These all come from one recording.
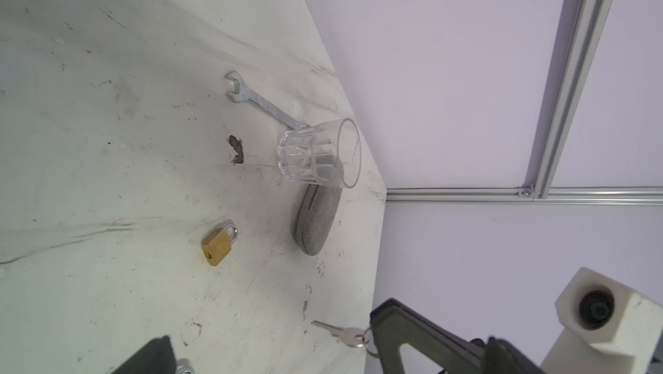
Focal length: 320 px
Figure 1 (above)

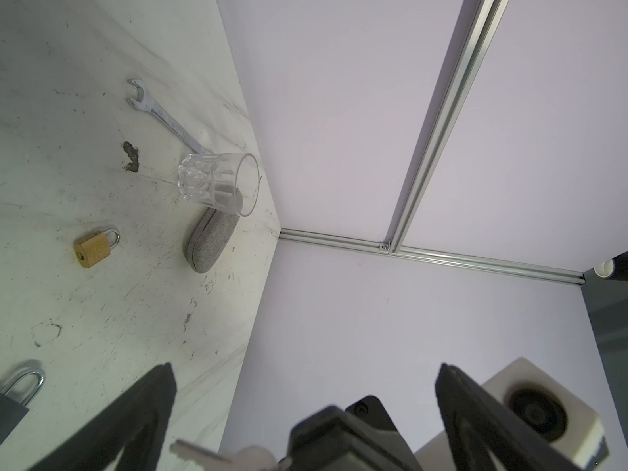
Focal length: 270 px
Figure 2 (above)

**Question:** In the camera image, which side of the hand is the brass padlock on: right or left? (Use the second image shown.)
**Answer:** left

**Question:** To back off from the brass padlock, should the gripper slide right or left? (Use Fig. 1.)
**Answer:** right

